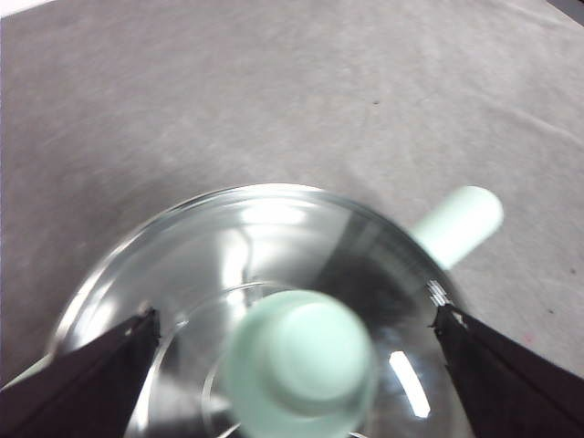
Distance from the fingertips to the knob: 0.6 in.
